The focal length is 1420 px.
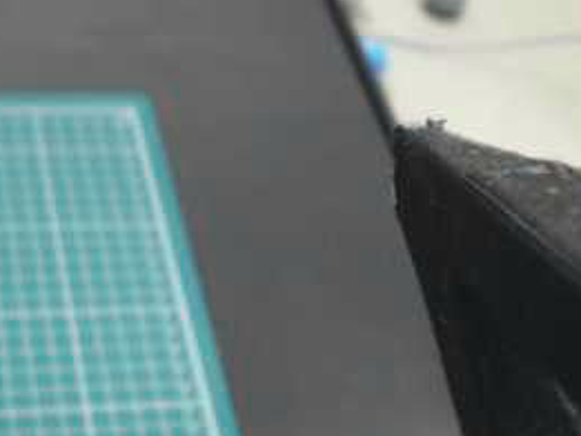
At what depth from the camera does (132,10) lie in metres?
0.767

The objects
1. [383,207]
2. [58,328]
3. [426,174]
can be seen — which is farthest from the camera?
[383,207]

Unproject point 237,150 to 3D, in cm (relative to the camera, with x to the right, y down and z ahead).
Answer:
(-2.6, -3.4, 70.5)

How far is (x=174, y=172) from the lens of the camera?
2.235ft

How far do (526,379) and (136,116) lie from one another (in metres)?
0.574

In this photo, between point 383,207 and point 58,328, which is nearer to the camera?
point 58,328

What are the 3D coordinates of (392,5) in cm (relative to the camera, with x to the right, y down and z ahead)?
(17.0, -35.1, 233.8)

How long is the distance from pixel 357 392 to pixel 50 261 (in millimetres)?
144

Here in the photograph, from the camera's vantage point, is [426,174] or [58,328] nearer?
[426,174]

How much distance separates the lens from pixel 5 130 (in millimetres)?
669

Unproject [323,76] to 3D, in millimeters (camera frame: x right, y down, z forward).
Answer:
(18, -76, 765)

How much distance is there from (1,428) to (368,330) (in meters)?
0.175

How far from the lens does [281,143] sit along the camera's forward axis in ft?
2.348

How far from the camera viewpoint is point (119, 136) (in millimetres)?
686

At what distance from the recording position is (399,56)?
88.29 inches

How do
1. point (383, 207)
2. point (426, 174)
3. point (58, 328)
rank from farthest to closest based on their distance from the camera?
point (383, 207) → point (58, 328) → point (426, 174)

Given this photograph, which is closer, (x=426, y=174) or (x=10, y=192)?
(x=426, y=174)

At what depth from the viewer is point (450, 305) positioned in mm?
150

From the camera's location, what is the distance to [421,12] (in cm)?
234.9

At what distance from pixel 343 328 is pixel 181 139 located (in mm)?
133

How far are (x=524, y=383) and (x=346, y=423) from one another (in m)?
0.465

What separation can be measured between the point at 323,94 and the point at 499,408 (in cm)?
62.0

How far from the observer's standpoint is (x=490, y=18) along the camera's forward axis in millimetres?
2377
